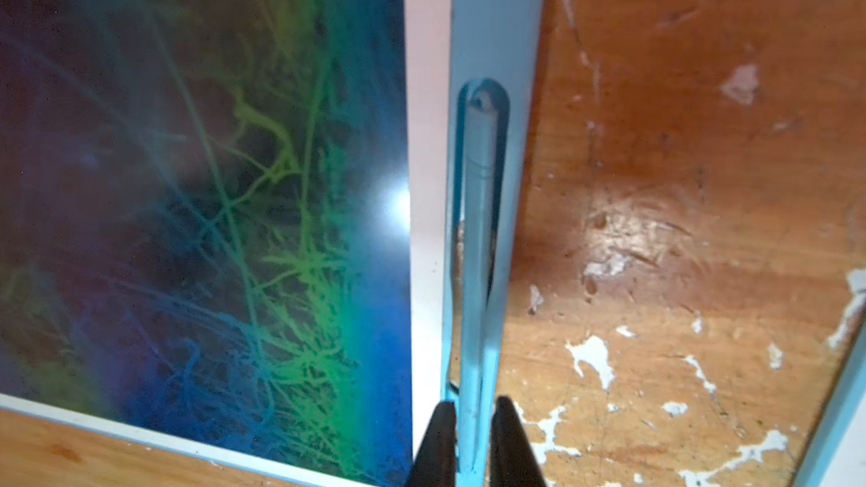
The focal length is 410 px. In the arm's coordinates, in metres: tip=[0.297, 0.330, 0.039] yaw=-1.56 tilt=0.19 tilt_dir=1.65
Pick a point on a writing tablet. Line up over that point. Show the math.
Writing tablet: at (157, 150)
Spot straight below the gripper: (492, 359)
Error right in the image ≈ -0.084 m
Error up in the image ≈ 0.050 m
Image right, in the arm's axes = (cos(yaw), sin(yaw)) = (cos(-1.56), sin(-1.56)) = (0.011, -1.000)
Image up, in the arm's axes = (-sin(yaw), cos(yaw)) = (1.000, 0.011)
Move = error right × image right + error up × image up = -0.084 × (0.011, -1.000) + 0.050 × (1.000, 0.011) = (0.049, 0.085) m
Target = tip + move = (0.297, 0.330) + (0.049, 0.085) = (0.346, 0.415) m
Length of the move = √(0.049² + 0.085²) = 0.098 m
Lined up already (within 0.02 m)? 0.098 ≥ 0.02, so no
